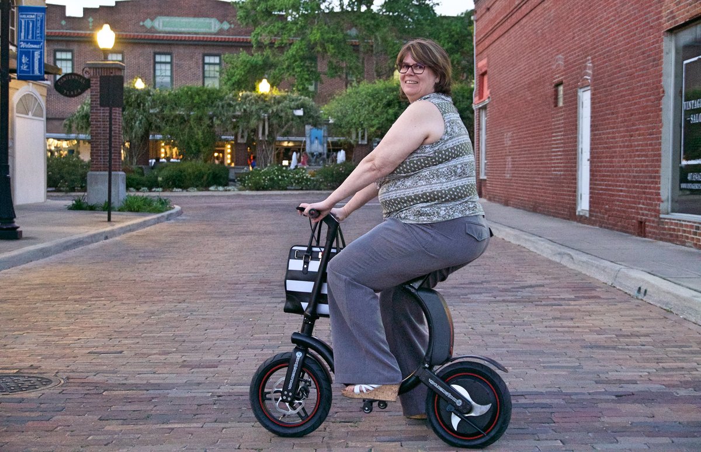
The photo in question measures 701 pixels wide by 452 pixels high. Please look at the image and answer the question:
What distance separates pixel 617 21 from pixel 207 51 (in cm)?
4347

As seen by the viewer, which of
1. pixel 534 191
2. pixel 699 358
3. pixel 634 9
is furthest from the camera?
pixel 534 191

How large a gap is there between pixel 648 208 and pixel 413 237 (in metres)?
10.3

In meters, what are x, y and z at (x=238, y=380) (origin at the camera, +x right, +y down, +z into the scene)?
(-0.71, 0.98, 5.50)

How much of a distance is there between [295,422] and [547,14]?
17250mm

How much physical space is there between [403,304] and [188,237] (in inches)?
502

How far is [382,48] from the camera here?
51.7 m

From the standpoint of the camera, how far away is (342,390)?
4.03m

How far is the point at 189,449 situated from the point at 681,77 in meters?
10.4

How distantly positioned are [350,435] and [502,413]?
0.80 meters

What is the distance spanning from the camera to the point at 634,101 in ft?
45.5

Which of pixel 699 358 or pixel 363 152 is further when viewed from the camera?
pixel 363 152

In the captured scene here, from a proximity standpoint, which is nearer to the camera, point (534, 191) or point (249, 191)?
point (534, 191)

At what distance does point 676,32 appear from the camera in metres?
12.6

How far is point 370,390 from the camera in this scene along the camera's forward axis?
3.96 meters

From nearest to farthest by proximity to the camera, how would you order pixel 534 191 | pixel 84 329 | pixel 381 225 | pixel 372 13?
pixel 381 225, pixel 84 329, pixel 534 191, pixel 372 13

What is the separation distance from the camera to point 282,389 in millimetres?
4148

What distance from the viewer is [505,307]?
8.32 metres

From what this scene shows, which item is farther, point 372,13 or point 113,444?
point 372,13

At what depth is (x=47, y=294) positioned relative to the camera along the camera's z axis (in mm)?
9219

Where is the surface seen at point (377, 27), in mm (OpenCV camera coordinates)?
(1545, -11281, 49156)

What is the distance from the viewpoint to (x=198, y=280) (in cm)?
1044

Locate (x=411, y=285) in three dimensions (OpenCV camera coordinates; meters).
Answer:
(0.28, 0.28, 4.00)
